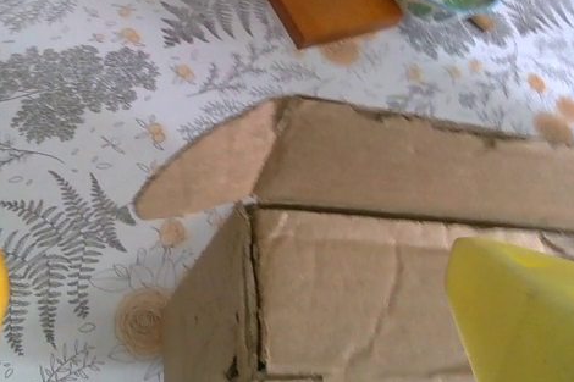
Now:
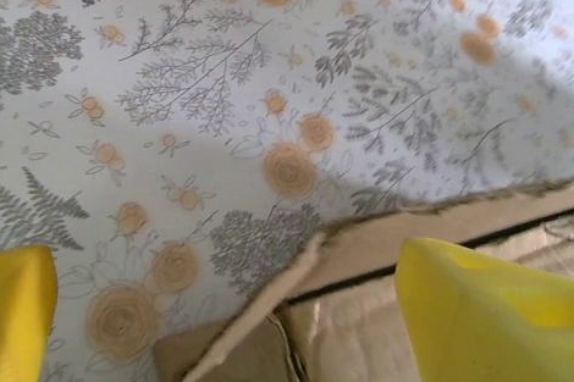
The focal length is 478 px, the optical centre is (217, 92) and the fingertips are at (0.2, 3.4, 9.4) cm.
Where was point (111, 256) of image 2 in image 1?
[149, 263]
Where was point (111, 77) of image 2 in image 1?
[177, 109]
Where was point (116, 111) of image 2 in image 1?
[176, 139]
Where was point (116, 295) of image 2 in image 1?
[146, 297]
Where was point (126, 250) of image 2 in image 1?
[162, 260]
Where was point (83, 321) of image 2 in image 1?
[114, 313]
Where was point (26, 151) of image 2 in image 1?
[95, 160]
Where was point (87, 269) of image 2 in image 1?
[126, 269]
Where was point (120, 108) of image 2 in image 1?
[180, 136]
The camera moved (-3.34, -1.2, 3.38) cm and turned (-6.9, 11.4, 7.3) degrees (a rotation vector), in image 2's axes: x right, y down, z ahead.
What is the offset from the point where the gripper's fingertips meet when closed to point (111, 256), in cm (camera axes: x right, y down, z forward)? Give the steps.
In image 1: (149, 263)
Lens distortion: small
With the camera's turn undone = (149, 263) rotated by (6.9, -11.4, -7.3) degrees = (72, 220)
Disparity in x = 72 - 111 = -39 px
Pixels from centre = 72 - 217 = -145 px
Depth = (focal length * move right - pixels from centre * move ahead) / disparity = (478 * (-3.34) - (-145) * 3.38) / (-39) = (-1596.52 - (-490.1)) / (-39) = -1106.42 / (-39) = 28.4 cm
Right of the camera = (x - centre x) * depth / focal length = (111 - 217) * 28.4 / 478 = -6.3 cm
Down from the camera = (y - centre y) * depth / focal length = (256 - 92) * 28.4 / 478 = 9.7 cm
From the fingertips = (right, down, depth) - fingertips = (-6.3, 9.7, 28.4) - (0.2, 3.4, 9.4) = (-6.5, 6.3, 19.0) cm
Is that point where the fingertips would close? no
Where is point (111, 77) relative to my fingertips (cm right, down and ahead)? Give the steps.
In image 1: (177, 109)
Lens distortion: small
With the camera's turn undone = (177, 109) rotated by (6.9, -11.4, -7.3) degrees = (77, 62)
Disparity in x = 77 - 111 = -34 px
Pixels from centre = 77 - 217 = -140 px
Depth = (focal length * move right - pixels from centre * move ahead) / disparity = (478 * (-3.34) - (-140) * 3.38) / (-34) = (-1596.52 - (-473.2)) / (-34) = -1123.32 / (-34) = 33.0 cm
Right of the camera = (x - centre x) * depth / focal length = (111 - 217) * 33.0 / 478 = -7.3 cm
Down from the camera = (y - centre y) * depth / focal length = (77 - 92) * 33.0 / 478 = -1.0 cm
From the fingertips = (right, down, depth) - fingertips = (-7.3, -1.0, 33.0) - (0.2, 3.4, 9.4) = (-7.5, -4.4, 23.6) cm
Is that point where the fingertips would close? no
